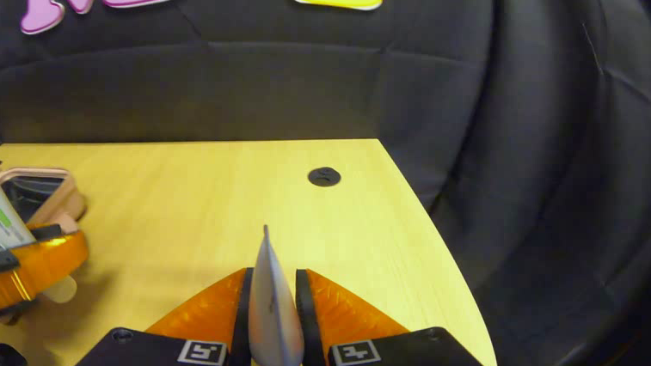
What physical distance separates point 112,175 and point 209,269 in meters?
0.310

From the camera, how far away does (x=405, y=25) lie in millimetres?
409

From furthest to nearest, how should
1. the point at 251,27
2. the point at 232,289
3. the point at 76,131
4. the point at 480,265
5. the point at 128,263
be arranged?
1. the point at 480,265
2. the point at 76,131
3. the point at 251,27
4. the point at 128,263
5. the point at 232,289

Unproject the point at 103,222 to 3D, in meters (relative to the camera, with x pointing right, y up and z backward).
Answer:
(-0.317, -0.080, -0.306)

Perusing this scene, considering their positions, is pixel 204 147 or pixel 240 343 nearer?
pixel 240 343

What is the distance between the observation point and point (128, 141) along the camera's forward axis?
0.479 meters

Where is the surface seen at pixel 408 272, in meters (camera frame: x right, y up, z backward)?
(0.098, -0.118, -0.296)

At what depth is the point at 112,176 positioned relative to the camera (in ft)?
1.299

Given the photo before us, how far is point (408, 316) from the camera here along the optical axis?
24.7cm

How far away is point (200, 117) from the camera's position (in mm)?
470

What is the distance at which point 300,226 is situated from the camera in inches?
14.06

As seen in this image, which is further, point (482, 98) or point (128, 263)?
point (482, 98)

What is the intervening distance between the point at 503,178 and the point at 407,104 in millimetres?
291

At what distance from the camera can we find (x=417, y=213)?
0.384 metres

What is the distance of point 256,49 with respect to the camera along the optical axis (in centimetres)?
39.0

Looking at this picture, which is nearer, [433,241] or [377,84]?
[433,241]

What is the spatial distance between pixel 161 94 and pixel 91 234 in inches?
12.09

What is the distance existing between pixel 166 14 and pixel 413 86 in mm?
474

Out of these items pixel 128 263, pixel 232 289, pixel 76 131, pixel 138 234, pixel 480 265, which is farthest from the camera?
pixel 480 265

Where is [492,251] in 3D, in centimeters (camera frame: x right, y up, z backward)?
(42.3, -20.2, -58.1)

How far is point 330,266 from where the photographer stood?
302 millimetres

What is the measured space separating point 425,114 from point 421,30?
0.203m

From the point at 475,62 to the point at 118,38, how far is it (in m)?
0.700
